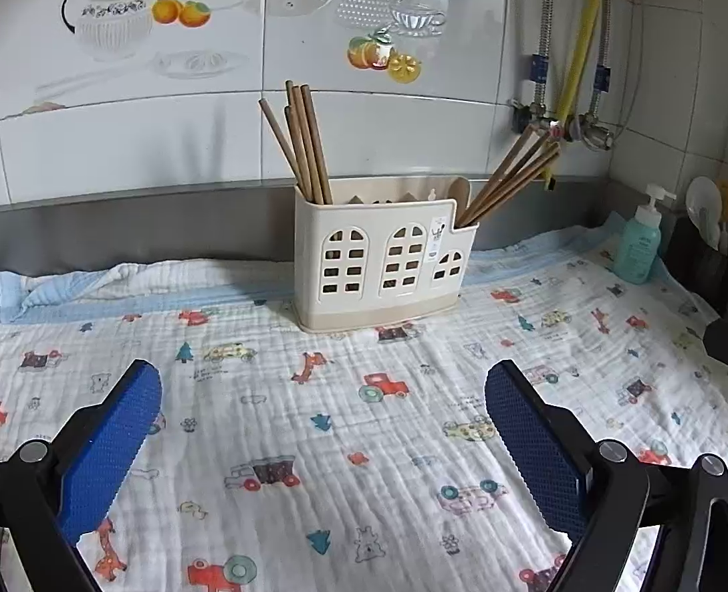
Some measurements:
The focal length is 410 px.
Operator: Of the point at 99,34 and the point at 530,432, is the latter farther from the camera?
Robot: No
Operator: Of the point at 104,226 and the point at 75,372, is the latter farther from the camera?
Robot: No
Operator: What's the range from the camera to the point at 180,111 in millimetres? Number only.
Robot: 392
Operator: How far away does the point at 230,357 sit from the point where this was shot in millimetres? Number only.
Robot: 378
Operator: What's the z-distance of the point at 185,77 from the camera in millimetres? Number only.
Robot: 373
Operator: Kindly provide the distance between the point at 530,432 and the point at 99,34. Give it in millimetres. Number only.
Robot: 492
